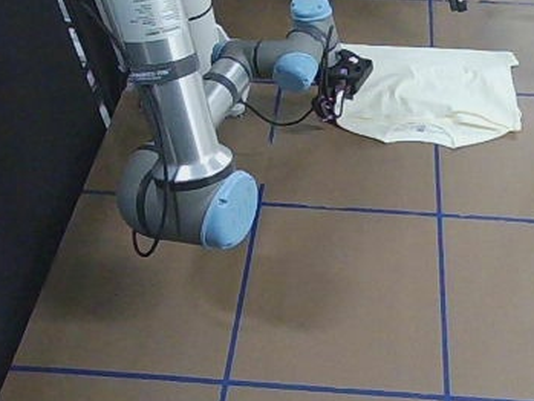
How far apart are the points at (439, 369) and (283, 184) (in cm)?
53.3
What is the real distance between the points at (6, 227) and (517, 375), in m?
0.995
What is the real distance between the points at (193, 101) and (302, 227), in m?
0.517
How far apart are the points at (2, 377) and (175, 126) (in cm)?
65.4
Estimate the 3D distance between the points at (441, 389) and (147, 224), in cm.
58.2
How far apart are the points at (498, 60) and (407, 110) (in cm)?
31.0
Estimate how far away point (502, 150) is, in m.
1.347
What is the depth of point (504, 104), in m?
1.408
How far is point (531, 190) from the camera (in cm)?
127.9
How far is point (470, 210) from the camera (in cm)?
124.1
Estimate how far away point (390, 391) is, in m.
1.011
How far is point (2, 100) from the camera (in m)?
1.021
